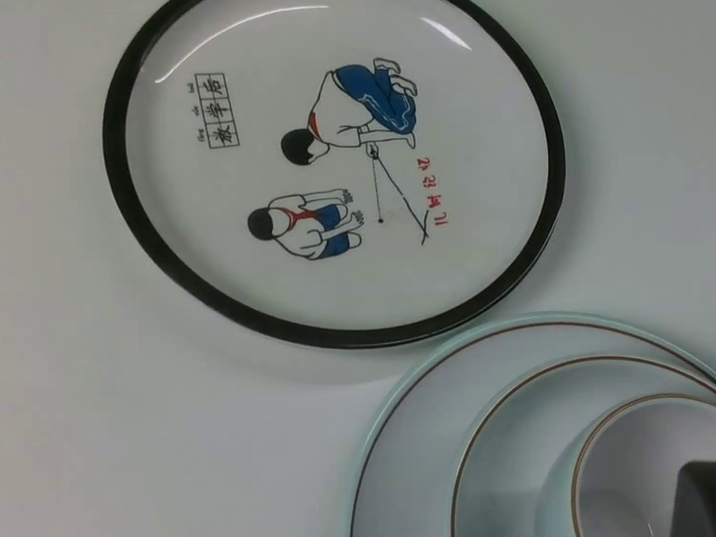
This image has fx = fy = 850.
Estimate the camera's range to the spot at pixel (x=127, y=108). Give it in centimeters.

Estimated at 37.4 cm.

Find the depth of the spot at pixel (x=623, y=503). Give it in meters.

Roughly 0.322 m.

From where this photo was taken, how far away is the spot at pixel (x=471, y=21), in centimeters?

Roughly 41.6 cm from the viewpoint.

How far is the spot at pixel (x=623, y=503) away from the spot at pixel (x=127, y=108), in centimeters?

About 26.0 cm.

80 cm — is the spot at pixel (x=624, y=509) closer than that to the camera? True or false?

True

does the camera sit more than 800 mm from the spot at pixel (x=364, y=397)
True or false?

False

